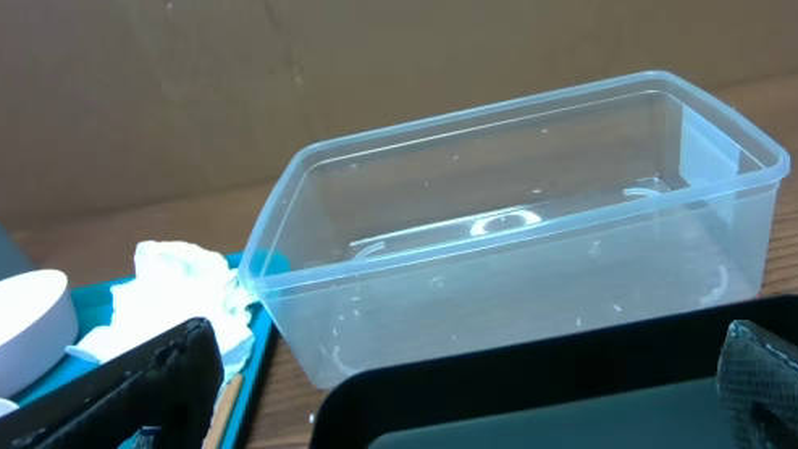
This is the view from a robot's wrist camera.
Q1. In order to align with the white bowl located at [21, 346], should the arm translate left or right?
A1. left

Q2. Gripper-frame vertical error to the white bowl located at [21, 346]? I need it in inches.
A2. down by 7.7

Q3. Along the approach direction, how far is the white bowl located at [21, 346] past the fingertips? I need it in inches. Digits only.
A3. 7.7

